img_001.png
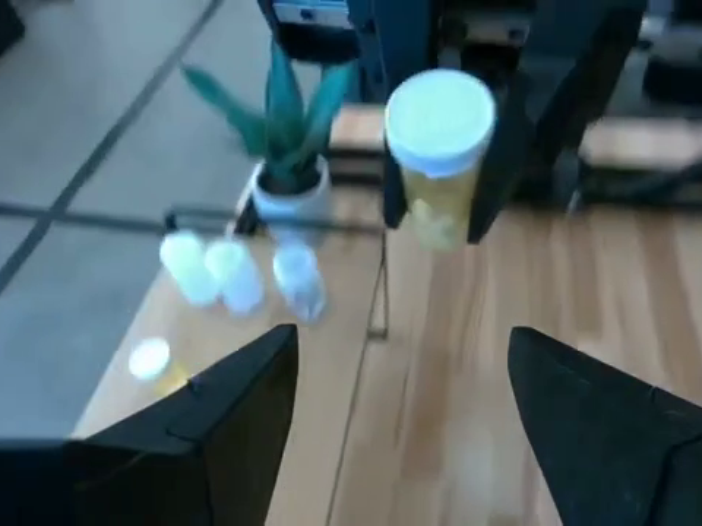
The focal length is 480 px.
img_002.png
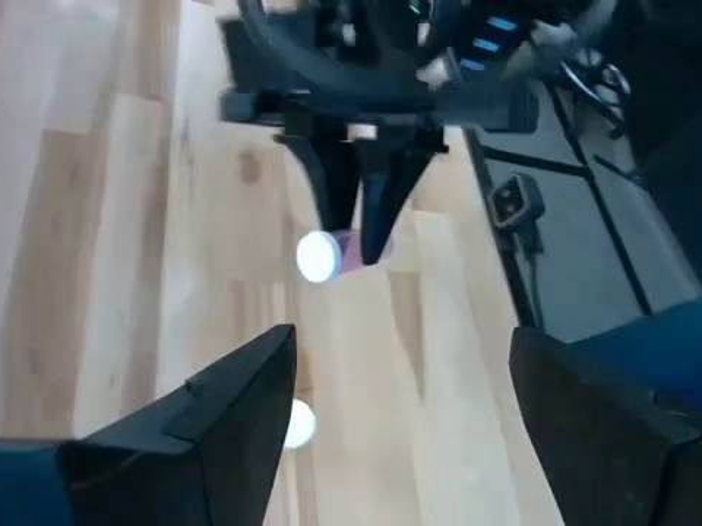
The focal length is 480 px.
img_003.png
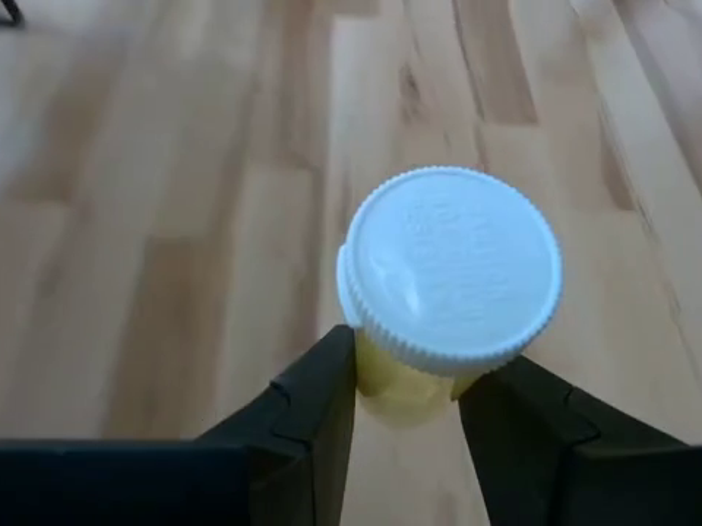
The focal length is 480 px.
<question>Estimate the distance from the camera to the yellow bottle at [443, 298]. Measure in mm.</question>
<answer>~57 millimetres.</answer>
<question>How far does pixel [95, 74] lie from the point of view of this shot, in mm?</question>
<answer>~302 millimetres.</answer>
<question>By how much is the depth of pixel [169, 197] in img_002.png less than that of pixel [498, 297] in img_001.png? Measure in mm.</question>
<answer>184 millimetres.</answer>
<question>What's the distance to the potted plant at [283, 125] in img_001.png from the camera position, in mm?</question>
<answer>~502 millimetres.</answer>
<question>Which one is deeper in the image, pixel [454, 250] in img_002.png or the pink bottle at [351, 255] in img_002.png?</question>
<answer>Pixel [454, 250] in img_002.png.</answer>
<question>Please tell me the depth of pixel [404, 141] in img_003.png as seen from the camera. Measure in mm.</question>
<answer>~282 millimetres.</answer>
